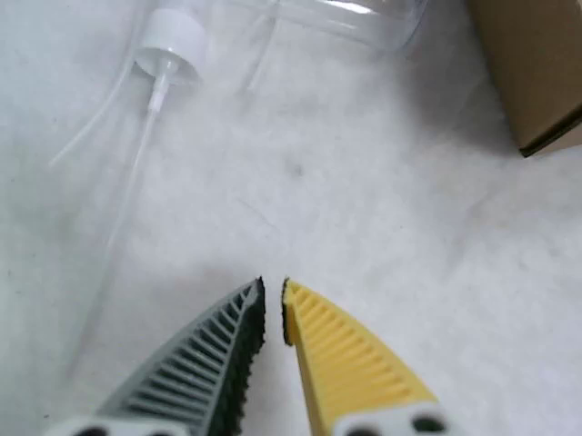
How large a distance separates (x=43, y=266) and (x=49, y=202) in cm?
2.5

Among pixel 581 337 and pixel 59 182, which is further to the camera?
pixel 59 182

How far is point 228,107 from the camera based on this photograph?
0.529 ft

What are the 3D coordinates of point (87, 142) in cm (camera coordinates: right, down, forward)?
(-8.2, -3.1, 16.4)

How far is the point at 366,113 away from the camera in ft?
0.51

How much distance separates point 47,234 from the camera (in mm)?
158

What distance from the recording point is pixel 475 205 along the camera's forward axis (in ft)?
0.48

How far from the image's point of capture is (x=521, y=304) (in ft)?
0.46

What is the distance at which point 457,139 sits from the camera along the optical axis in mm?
151

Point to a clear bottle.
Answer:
[346, 18]

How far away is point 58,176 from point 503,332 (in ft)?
0.57

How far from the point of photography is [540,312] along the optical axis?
0.14m

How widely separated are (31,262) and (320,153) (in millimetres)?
117

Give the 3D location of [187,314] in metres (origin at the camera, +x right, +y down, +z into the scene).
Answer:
(-0.037, 0.034, 0.147)

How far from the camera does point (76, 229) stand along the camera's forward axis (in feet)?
0.52
